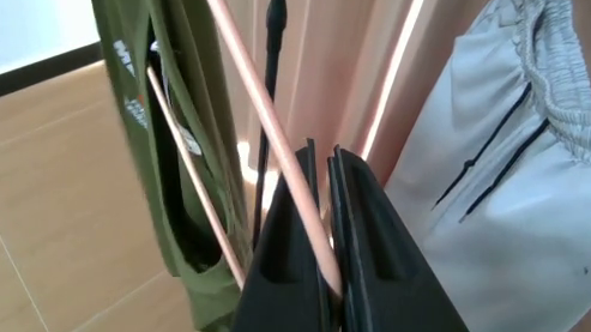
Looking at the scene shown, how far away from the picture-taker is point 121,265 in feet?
3.803

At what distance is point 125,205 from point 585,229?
1275mm

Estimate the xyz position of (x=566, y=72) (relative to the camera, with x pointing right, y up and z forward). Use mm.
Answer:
(271, 93, 391)

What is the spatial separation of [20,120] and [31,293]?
71.9cm

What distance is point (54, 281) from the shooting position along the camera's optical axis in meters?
1.114

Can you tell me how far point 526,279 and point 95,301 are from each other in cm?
111.2

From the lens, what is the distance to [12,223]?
1.220 metres

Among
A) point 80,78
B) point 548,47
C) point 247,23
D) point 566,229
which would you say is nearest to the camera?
point 566,229

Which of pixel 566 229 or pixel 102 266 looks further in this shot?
pixel 102 266

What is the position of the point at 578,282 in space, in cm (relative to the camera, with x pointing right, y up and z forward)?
(20.7, -8.5, 28.2)

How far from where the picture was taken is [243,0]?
90.5cm

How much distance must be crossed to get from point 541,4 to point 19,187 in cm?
149.6

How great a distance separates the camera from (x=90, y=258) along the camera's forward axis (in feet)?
3.823

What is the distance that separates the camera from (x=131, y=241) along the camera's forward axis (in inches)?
47.64

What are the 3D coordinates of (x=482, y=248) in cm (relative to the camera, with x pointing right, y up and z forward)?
(19.0, -8.4, 39.3)

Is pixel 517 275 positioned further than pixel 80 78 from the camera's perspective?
No

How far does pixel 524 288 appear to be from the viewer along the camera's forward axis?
1.086 feet

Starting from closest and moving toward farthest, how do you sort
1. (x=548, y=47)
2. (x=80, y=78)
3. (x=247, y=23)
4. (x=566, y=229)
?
(x=566, y=229), (x=548, y=47), (x=247, y=23), (x=80, y=78)

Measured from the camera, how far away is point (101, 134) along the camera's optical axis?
4.817 feet

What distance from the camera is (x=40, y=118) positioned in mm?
1488

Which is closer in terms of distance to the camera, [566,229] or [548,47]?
[566,229]

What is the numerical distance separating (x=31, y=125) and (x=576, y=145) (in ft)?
5.515

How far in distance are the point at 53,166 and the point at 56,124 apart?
0.676 feet
